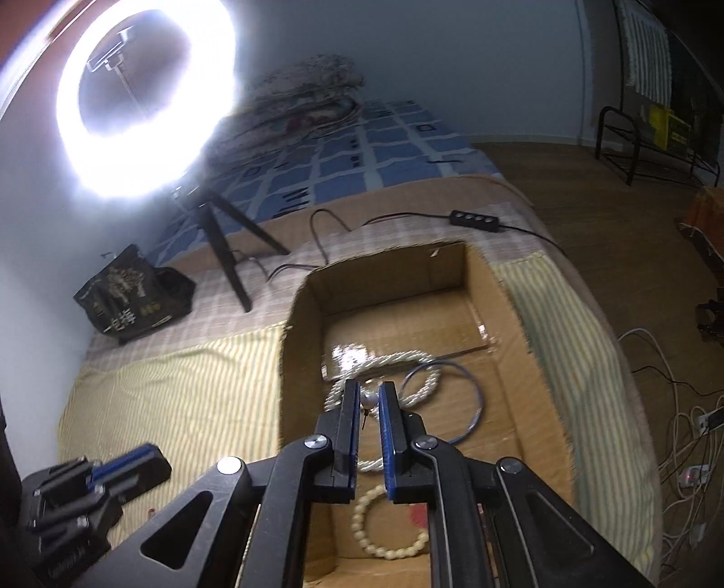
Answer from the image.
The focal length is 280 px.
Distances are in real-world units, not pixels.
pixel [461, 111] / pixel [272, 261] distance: 1452 mm
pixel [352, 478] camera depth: 72 mm
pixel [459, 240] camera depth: 242 mm
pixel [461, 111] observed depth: 1166 mm
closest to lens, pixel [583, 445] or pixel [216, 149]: pixel [583, 445]
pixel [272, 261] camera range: 411 mm
